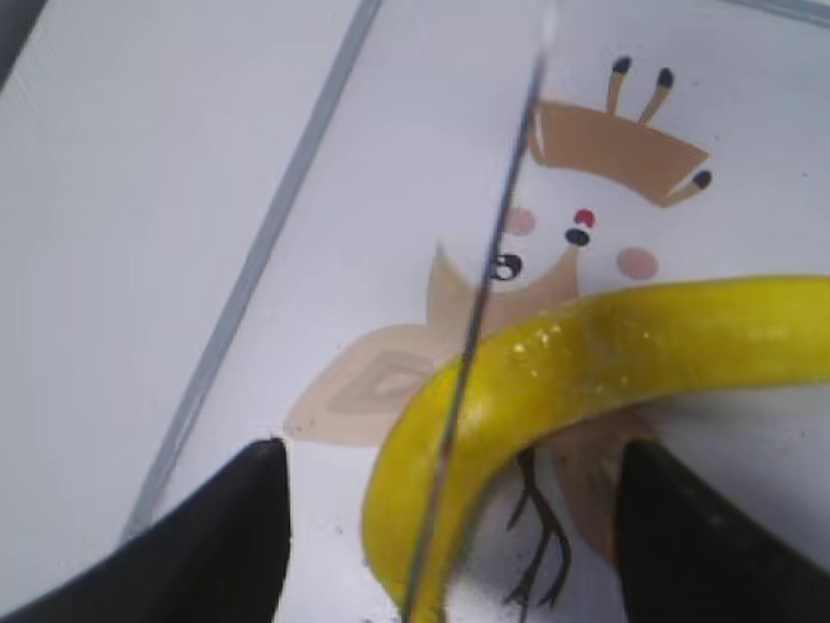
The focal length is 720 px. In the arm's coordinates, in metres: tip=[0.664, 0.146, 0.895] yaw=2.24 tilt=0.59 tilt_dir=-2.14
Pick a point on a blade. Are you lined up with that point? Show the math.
Blade: at (474, 327)
Going straight down, the gripper lands at: (520, 475)
Gap right in the picture ≈ -0.013 m
Gap up in the picture ≈ 0.048 m
Picture right, in the arm's axes = (cos(yaw), sin(yaw)) = (cos(2.24), sin(2.24)) = (-0.620, 0.784)
Picture up, in the arm's axes = (-sin(yaw), cos(yaw)) = (-0.784, -0.620)
Move = gap right × picture right + gap up × picture up = -0.013 × (-0.620, 0.784) + 0.048 × (-0.784, -0.620) = (-0.030, -0.040) m
Target = tip + move = (0.664, 0.146) + (-0.030, -0.040) = (0.634, 0.106) m
Distance to move = √((-0.030)² + (-0.040)²) = 0.050 m
Lined up (within 0.02 m)? 0.050 ≥ 0.02, so no
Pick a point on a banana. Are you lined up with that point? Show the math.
Banana: at (625, 355)
Going straight down, the gripper lands at: (520, 475)
Gap right in the picture ≈ 0.033 m
Gap up in the picture ≈ 0.034 m
Picture right, in the arm's axes = (cos(yaw), sin(yaw)) = (cos(2.24), sin(2.24)) = (-0.620, 0.784)
Picture up, in the arm's axes = (-sin(yaw), cos(yaw)) = (-0.784, -0.620)
Move = gap right × picture right + gap up × picture up = 0.033 × (-0.620, 0.784) + 0.034 × (-0.784, -0.620) = (-0.047, 0.005) m
Target = tip + move = (0.664, 0.146) + (-0.047, 0.005) = (0.617, 0.151) m
Distance to move = √((-0.047)² + 0.005²) = 0.047 m
Lined up (within 0.02 m)? 0.047 ≥ 0.02, so no
